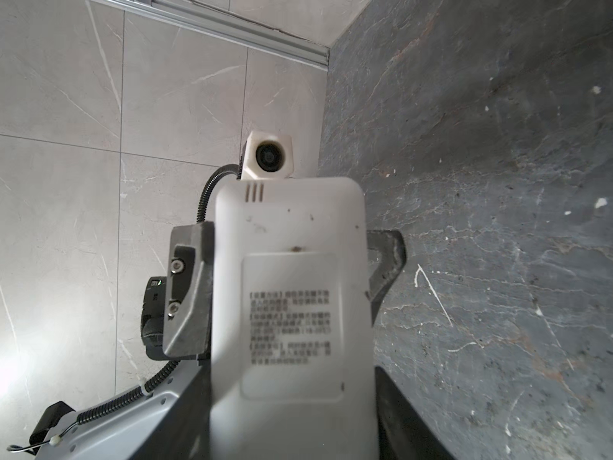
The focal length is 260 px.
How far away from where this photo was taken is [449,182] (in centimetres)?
27.3

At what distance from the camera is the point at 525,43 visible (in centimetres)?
21.6

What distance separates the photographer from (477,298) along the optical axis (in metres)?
0.238

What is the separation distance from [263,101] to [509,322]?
24.17 inches

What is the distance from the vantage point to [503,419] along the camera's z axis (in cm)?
21.2

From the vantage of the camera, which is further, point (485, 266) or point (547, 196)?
point (485, 266)

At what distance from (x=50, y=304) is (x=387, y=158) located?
0.726 m

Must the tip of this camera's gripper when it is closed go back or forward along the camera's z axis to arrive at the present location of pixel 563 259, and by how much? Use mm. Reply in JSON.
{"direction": "forward", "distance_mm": 91}

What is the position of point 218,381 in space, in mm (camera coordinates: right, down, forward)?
(-26, 42, 74)

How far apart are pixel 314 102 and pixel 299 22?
16.4 centimetres

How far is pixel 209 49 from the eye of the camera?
572 mm

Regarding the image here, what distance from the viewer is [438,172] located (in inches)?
11.27

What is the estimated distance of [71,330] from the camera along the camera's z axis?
21.56 inches

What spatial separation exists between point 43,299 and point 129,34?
554 millimetres

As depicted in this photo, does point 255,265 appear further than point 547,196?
No

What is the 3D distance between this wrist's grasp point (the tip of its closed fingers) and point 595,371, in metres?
0.202

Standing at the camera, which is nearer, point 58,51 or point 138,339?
point 58,51

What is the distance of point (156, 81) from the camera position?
0.544m

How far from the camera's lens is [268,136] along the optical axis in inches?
7.14

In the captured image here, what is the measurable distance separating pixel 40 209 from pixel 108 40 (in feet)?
1.156

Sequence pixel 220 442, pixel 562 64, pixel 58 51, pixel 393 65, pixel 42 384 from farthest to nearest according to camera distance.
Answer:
pixel 42 384
pixel 58 51
pixel 393 65
pixel 562 64
pixel 220 442

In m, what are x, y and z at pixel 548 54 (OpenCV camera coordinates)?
(0.181, -0.124, 0.201)

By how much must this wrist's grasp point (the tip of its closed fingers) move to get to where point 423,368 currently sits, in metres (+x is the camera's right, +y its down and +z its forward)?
(0.134, 0.093, 0.194)

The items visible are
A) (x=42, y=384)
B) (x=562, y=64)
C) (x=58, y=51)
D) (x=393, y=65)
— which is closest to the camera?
(x=562, y=64)

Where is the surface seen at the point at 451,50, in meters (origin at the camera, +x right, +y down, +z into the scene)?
(0.154, -0.179, 0.281)

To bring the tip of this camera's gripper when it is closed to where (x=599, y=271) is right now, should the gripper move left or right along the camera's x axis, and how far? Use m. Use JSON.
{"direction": "right", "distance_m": 0.189}

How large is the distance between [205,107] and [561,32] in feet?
1.926
